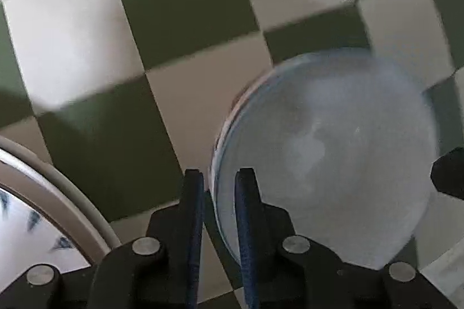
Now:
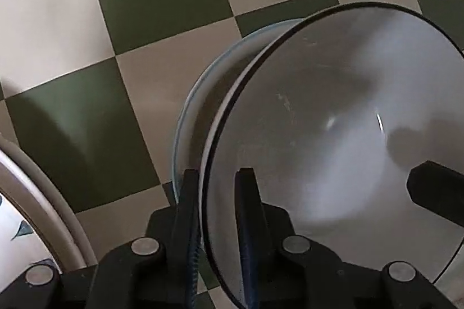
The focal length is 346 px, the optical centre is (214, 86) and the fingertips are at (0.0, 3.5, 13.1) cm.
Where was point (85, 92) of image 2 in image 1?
[116, 109]
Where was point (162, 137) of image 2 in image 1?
[193, 152]
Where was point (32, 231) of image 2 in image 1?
[70, 245]
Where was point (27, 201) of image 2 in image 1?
[64, 217]
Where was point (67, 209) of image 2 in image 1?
[105, 224]
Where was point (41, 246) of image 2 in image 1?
[79, 257]
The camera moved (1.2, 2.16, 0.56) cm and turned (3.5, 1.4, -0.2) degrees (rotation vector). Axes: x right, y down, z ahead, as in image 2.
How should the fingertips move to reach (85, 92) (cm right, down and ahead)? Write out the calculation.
Match in image 1: (116, 109)
Lens distortion: small
Corrected for the turn = (116, 109) rotated by (-3.5, -1.4, 0.2) degrees = (106, 130)
Shift in y = 130 - 92 = 38 px
Pixels from centre = 130 - 86 = 44 px
Depth = (focal length · move down - pixels from centre · move ahead) / shift = (346 · 2.16 - 44 · 0.56) / 38 = (747.36 - 24.64) / 38 = 722.72 / 38 = 19.0 cm
Right of the camera ≈ -7.5 cm
Down from the camera ≈ 0.3 cm
Offset = (right, down, depth) - fingertips = (-7.5, 0.3, 19.0) - (0.0, 3.5, 13.1) = (-7.5, -3.2, 5.9) cm
Between the fingers? no
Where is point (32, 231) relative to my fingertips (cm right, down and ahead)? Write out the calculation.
Match in image 1: (70, 245)
Lens distortion: large, but it mostly cancels out here
Corrected for the turn = (70, 245) rotated by (-3.5, -1.4, 0.2) degrees = (55, 273)
Shift in y = 273 - 231 = 42 px
Pixels from centre = 273 - 86 = 187 px
Depth = (focal length · move down - pixels from centre · move ahead) / shift = (346 · 2.16 - 187 · 0.56) / 42 = (747.36 - 104.72) / 42 = 642.64 / 42 = 15.3 cm
Right of the camera ≈ -9.7 cm
Down from the camera ≈ 7.7 cm
Offset = (right, down, depth) - fingertips = (-9.7, 7.7, 15.3) - (0.0, 3.5, 13.1) = (-9.7, 4.2, 2.2) cm
Between the fingers? no
